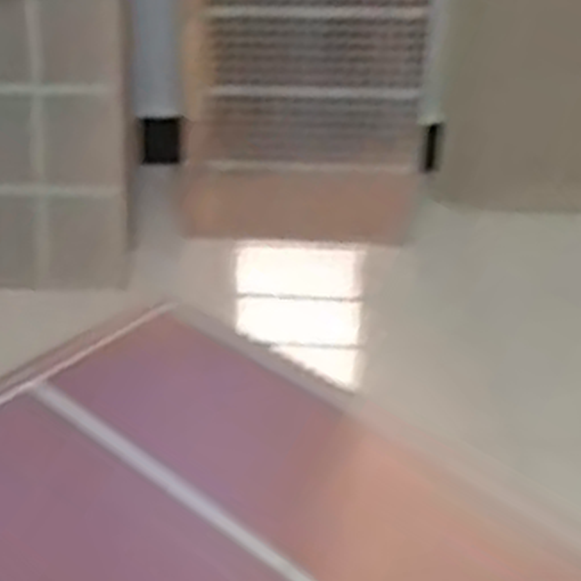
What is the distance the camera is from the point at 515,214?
164.8cm

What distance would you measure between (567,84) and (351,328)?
49.9 centimetres

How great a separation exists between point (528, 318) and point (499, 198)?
0.646ft

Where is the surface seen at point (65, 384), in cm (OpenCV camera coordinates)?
(-30.7, 12.8, 138.2)

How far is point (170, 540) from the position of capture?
82.4 cm

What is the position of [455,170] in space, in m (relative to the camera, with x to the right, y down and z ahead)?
(0.258, -0.192, 1.678)

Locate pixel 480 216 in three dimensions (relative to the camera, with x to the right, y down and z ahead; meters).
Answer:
(0.288, -0.114, 1.630)

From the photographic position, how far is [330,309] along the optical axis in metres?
1.606

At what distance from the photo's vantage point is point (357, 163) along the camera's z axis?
157.6cm

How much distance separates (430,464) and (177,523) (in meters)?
0.854

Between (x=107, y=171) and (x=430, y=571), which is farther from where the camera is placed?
(x=430, y=571)

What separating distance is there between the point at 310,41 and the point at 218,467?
0.639 meters

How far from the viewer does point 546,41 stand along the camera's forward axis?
1.618m

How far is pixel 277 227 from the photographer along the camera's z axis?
5.251 feet

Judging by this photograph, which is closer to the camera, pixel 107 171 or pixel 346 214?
pixel 107 171

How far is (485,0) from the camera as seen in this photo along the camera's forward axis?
159.7 centimetres

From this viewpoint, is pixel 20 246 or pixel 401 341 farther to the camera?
pixel 401 341

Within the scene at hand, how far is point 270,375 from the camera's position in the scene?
155.3 cm

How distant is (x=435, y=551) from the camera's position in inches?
62.92

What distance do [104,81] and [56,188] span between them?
0.167 metres

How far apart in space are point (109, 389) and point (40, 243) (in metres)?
0.229
